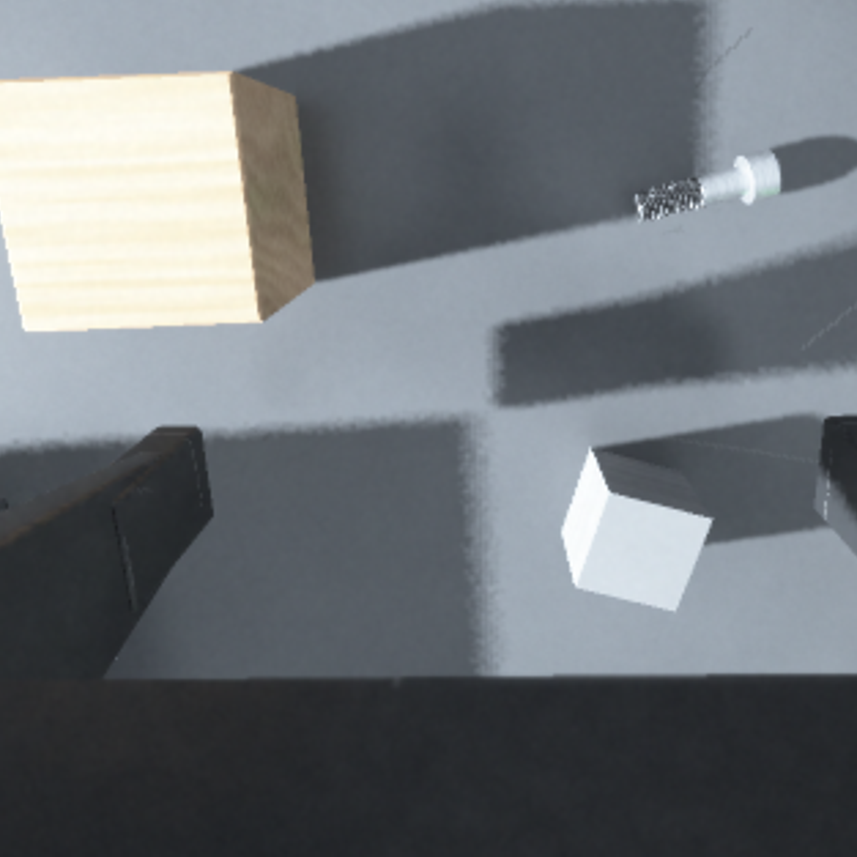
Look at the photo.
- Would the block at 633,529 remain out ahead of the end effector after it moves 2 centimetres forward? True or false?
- false
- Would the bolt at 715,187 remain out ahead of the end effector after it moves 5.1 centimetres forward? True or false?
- false
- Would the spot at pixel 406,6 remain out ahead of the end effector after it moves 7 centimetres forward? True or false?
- false
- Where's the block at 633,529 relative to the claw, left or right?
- Easy: right.
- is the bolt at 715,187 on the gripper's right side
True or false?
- true
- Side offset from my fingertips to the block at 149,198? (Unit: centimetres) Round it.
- 5 centimetres left.
